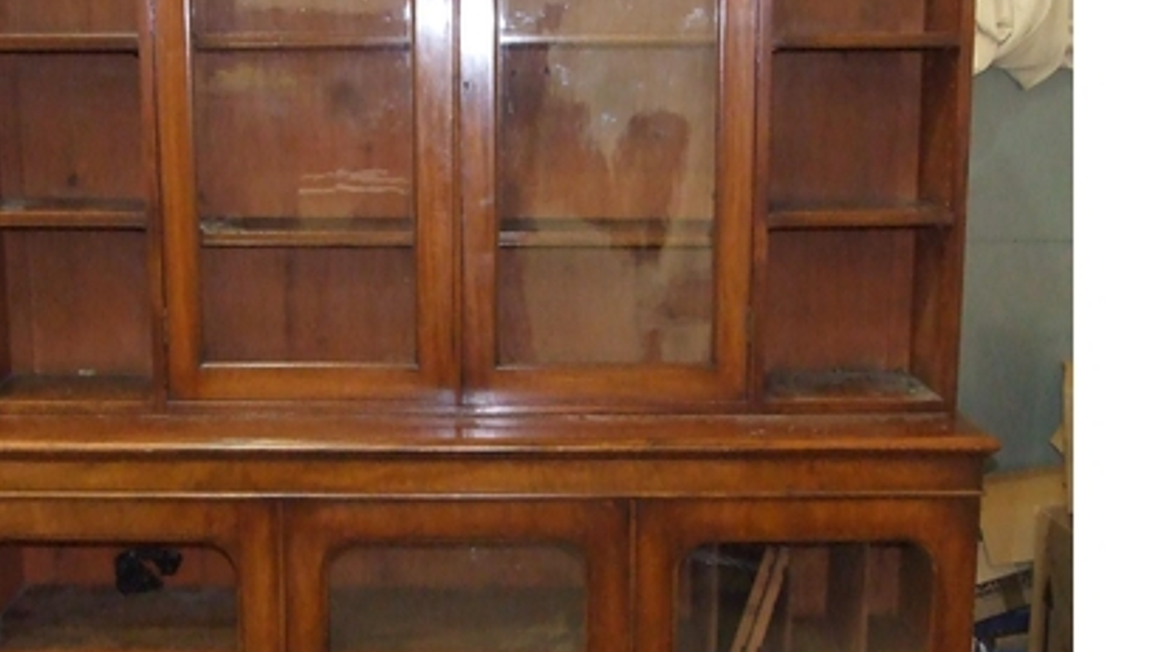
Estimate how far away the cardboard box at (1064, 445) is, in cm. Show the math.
Endpoints: (1066, 360), (1066, 509)
Real size ≈ 33.3 cm
Size in pixels = 509 − 360 = 149 px
Focal length ≈ 1270 px
Distance from the camera = focal length × real size / size in pixels = 1270 × 33.3 / 149 = 283.8 cm
